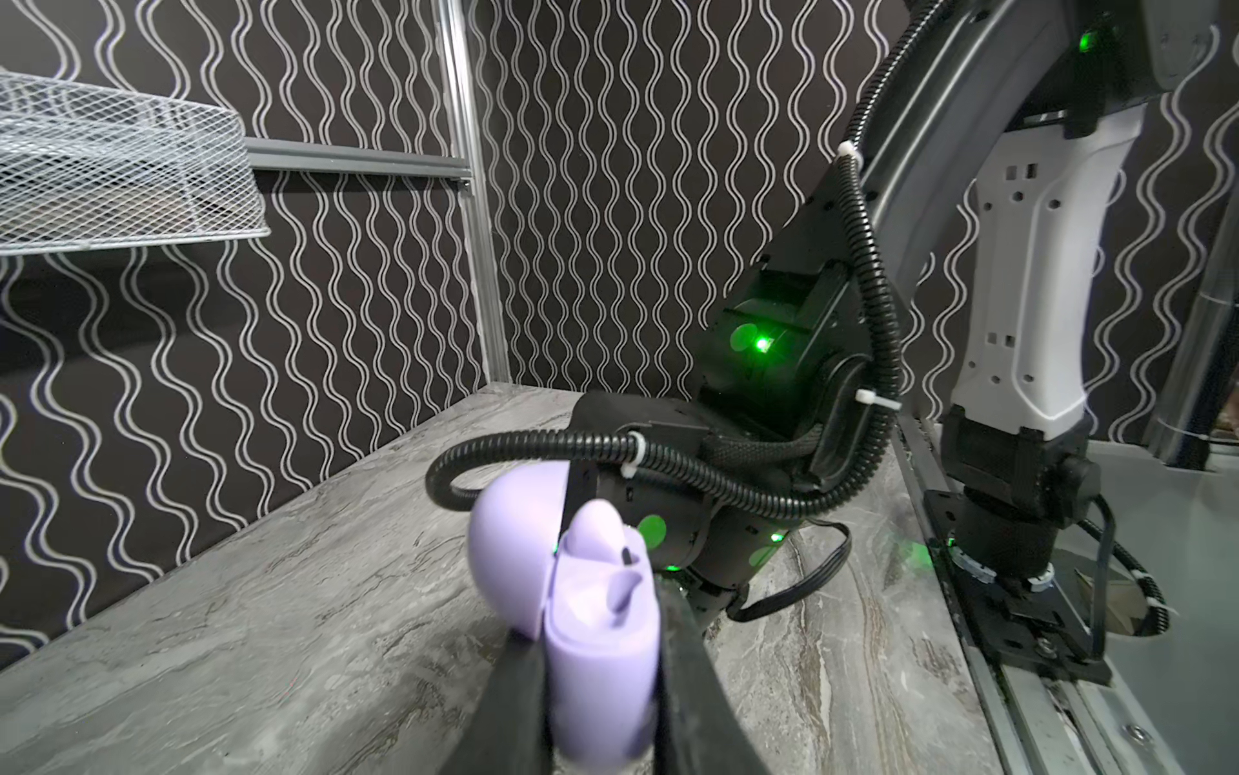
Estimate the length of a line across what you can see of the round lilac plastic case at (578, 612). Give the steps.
Physical size ≈ 2.1 cm
Edges: (528, 637), (652, 576)
Size in pixels = √((652 - 528)² + (637 - 576)²) = 138 px
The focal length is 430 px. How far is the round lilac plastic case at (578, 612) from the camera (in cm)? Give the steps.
Depth = focal length × physical size / size in pixels = 430 × 2.1 / 138 = 6.5 cm
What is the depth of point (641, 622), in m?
0.065
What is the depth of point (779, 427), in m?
0.199
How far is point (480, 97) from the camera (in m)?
0.804
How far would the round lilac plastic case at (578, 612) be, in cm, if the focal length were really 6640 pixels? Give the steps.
Depth = focal length × physical size / size in pixels = 6640 × 2.1 / 138 = 101.0 cm
